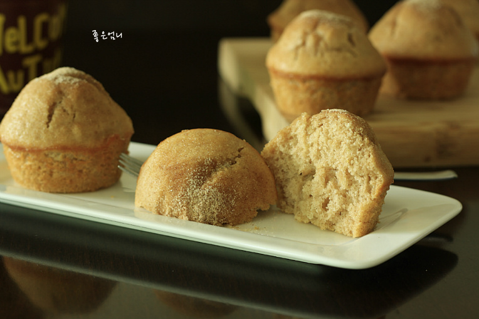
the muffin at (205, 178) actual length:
2.5 inches
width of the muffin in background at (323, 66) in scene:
2.9 inches
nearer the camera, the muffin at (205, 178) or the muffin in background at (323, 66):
the muffin
